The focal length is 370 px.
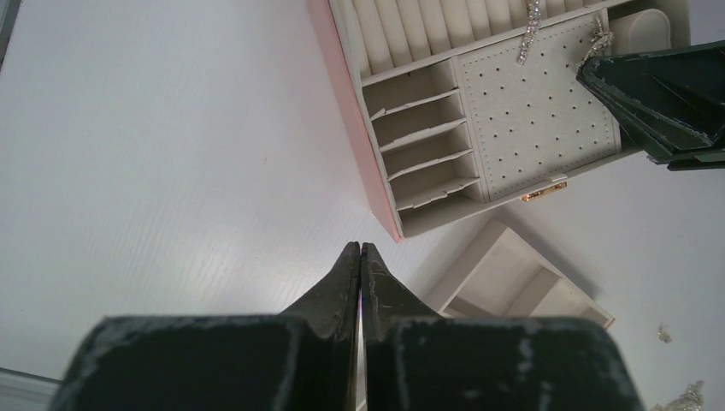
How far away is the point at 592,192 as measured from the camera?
0.358m

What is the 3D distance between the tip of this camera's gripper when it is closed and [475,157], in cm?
12.9

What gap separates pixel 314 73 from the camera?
0.932 ft

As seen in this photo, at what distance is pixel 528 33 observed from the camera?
23.1cm

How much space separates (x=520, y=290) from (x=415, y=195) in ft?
0.628

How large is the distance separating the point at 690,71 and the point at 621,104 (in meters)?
0.038

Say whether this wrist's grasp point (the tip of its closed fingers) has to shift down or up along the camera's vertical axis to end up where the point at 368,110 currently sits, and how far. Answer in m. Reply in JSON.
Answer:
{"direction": "up", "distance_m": 0.078}

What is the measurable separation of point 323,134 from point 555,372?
11.00 inches

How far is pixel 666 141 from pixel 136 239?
38.2 centimetres

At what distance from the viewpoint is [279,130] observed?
0.289 m

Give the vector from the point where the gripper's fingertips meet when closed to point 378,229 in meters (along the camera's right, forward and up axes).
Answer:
(0.014, 0.176, -0.003)

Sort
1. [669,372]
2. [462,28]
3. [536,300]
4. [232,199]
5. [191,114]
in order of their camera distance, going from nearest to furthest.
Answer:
[462,28] → [191,114] → [232,199] → [536,300] → [669,372]

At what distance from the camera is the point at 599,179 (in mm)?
356

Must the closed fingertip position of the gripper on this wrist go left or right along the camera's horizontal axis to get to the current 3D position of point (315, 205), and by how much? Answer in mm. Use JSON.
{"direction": "left", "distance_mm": 40}

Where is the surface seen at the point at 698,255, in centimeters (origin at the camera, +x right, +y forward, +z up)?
(37.1, 40.5, -5.4)

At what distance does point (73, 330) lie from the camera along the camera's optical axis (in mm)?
296

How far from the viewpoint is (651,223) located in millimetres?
382

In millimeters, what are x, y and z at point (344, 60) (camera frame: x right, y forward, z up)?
(-12, 215, 86)

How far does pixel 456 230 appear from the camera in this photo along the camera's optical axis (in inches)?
13.36

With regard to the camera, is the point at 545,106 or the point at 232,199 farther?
the point at 232,199

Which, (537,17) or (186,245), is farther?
(186,245)

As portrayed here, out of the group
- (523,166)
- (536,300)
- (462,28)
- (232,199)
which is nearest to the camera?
(462,28)

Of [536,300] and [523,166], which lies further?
[536,300]

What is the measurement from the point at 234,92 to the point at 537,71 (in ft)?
0.704

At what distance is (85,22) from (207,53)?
0.079 meters

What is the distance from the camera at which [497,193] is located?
0.250 m

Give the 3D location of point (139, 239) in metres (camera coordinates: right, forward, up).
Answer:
(-0.178, 0.289, -0.026)
